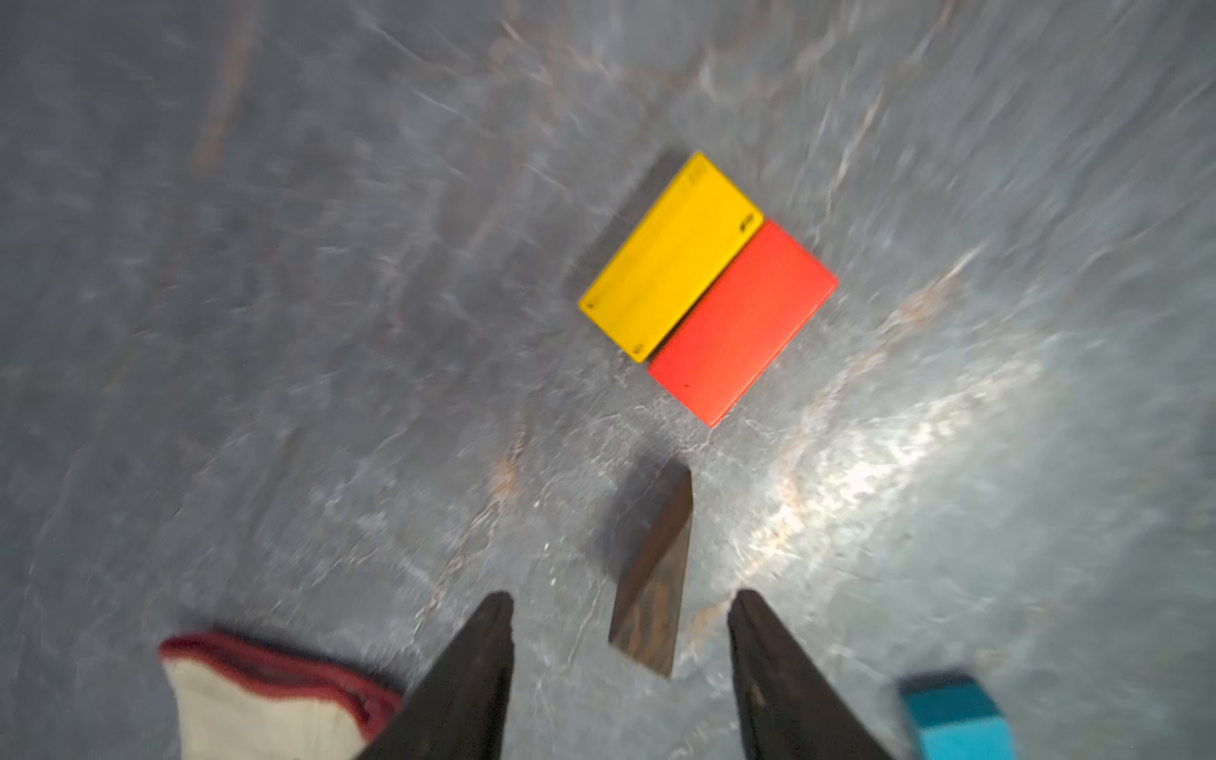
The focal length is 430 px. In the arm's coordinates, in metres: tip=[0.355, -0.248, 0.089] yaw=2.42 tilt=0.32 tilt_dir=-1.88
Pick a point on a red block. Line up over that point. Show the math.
Red block: pixel (774, 286)
Where the gripper would land: (638, 474)
Offset right in the picture ≈ 0.044 m
Offset up in the picture ≈ 0.068 m
Picture right, in the arm's axes = (cos(yaw), sin(yaw)) = (cos(2.42), sin(2.42)) = (-0.751, 0.661)
Picture up, in the arm's axes = (-sin(yaw), cos(yaw)) = (-0.661, -0.751)
Move = offset right · picture right + offset up · picture up = 0.044 · (-0.751, 0.661) + 0.068 · (-0.661, -0.751) = (-0.078, -0.022) m
Target = tip + move = (0.355, -0.248) + (-0.078, -0.022) = (0.277, -0.270) m
Distance to move = √((-0.078)² + (-0.022)²) = 0.081 m
Lined up before the move (within 0.02 m)? 0.081 ≥ 0.02, so no
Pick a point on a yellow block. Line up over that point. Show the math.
Yellow block: pixel (698, 225)
Where the gripper would land: (638, 474)
Offset right in the picture ≈ 0.020 m
Offset up in the picture ≈ 0.087 m
Picture right, in the arm's axes = (cos(yaw), sin(yaw)) = (cos(2.42), sin(2.42)) = (-0.751, 0.661)
Picture up, in the arm's axes = (-sin(yaw), cos(yaw)) = (-0.661, -0.751)
Move = offset right · picture right + offset up · picture up = 0.020 · (-0.751, 0.661) + 0.087 · (-0.661, -0.751) = (-0.073, -0.052) m
Target = tip + move = (0.355, -0.248) + (-0.073, -0.052) = (0.282, -0.300) m
Distance to move = √((-0.073)² + (-0.052)²) = 0.090 m
Lined up before the move (within 0.02 m)? 0.090 ≥ 0.02, so no
